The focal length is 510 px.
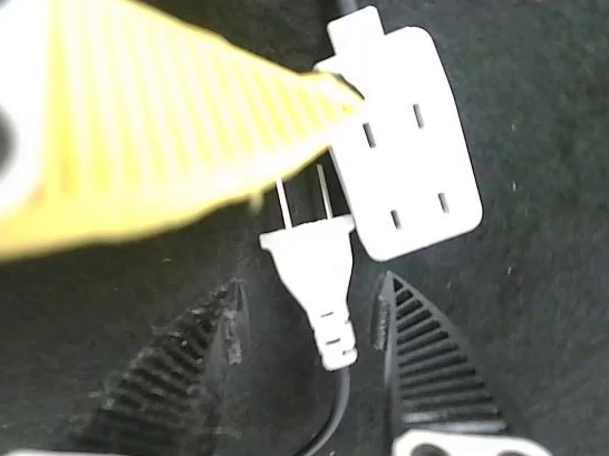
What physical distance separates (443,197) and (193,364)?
0.229 ft

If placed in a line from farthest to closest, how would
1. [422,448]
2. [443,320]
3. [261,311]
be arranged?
1. [261,311]
2. [443,320]
3. [422,448]

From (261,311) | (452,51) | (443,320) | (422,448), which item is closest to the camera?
(422,448)

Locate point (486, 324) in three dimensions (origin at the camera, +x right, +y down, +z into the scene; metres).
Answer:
(0.057, 0.030, 0.160)

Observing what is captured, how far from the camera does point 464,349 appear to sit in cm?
10.2

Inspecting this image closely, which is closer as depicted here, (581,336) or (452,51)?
(452,51)

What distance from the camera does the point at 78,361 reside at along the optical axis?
152 mm

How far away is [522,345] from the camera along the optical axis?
0.16m

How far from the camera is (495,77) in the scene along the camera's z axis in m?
0.13

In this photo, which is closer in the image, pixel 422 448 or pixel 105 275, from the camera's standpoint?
pixel 422 448

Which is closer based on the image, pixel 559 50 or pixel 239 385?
pixel 559 50

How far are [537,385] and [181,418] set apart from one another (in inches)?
5.11

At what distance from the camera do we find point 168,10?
121mm

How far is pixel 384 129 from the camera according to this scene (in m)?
0.12

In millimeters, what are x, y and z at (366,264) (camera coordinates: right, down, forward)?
(18, 11, 149)

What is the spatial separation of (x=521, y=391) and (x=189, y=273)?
0.379 ft

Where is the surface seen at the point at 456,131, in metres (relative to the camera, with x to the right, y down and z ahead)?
(0.035, -0.022, 0.119)

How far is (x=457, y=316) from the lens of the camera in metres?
0.16

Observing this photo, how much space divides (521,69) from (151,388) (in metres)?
0.12

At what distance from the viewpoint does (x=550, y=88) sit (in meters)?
0.14

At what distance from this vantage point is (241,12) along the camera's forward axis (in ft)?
0.40

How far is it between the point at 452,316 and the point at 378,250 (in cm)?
4.6

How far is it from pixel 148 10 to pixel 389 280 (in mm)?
87
